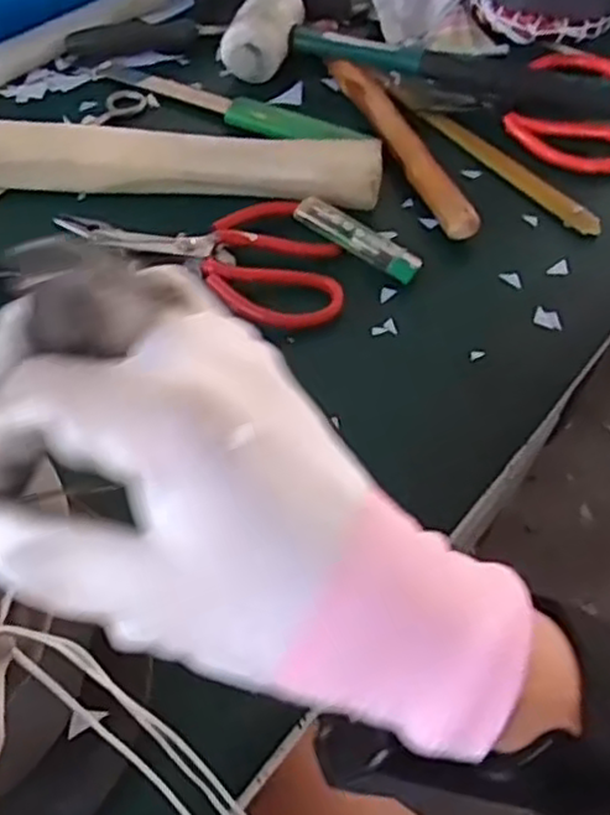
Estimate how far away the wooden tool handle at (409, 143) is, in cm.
55.0
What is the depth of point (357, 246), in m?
0.487
